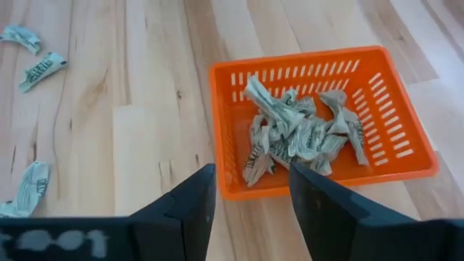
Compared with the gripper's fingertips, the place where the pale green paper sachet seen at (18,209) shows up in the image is lower.
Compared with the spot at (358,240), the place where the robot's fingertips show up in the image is higher.
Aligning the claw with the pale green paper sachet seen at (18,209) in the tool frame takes 19.9 cm left and 7.7 cm down.
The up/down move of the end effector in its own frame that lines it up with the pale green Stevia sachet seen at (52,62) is 4.0 cm up.
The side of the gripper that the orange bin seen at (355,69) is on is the right.
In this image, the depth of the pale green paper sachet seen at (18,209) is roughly 20.4 cm.
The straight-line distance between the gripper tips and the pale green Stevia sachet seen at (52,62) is 28.3 cm.
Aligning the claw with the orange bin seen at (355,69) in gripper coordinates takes 10.3 cm right and 3.6 cm up.
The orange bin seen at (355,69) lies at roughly 21.7 cm from the camera.
